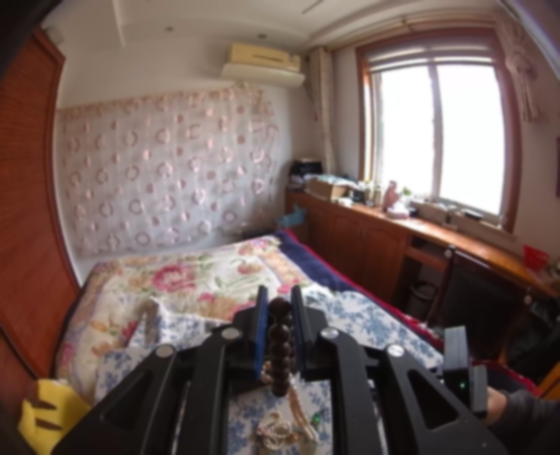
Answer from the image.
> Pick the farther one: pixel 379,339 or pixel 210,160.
pixel 210,160
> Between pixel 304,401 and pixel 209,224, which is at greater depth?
pixel 209,224
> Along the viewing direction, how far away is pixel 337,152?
around 2.14 meters
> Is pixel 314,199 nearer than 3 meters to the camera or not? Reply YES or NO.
YES
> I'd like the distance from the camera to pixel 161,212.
around 1.83 meters
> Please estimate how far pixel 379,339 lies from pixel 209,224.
around 1.99 meters
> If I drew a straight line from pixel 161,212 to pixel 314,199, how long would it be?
around 1.49 meters
